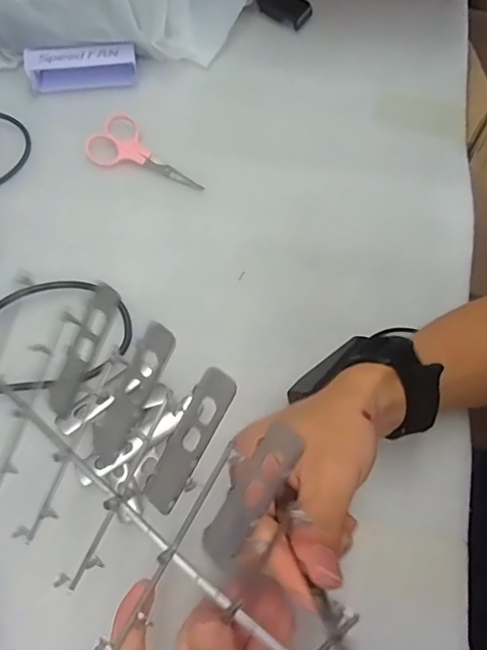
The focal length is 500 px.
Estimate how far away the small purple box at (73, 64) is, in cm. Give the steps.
Edge pixels: (25, 72), (135, 63)
Physical size ≈ 10.3 cm
Size in pixels = √((135 − 25)² + (72 − 63)²) = 110 px
Depth = focal length × physical size ÷ size in pixels = 500 × 10.3 ÷ 110 = 46.8 cm
